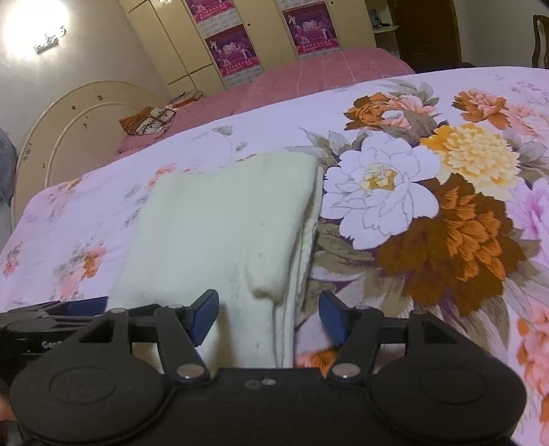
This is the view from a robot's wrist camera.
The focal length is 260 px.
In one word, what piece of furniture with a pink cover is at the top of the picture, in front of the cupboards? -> Bed
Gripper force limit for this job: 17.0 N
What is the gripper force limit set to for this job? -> The gripper force limit is 17.0 N.
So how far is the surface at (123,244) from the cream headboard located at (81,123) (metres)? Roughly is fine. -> 1.62 m
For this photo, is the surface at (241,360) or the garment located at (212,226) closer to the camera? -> the surface at (241,360)
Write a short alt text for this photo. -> A black gripper reaching towards a folded pale cloth in a bedroom.
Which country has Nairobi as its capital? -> Kenya
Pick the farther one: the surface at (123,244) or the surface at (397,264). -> the surface at (123,244)
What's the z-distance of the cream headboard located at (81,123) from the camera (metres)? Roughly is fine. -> 1.30 m
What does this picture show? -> A black two-fingered gripper is held over a folded pale cloth on a bed with a floral cover, with another bed and cupboards behind.
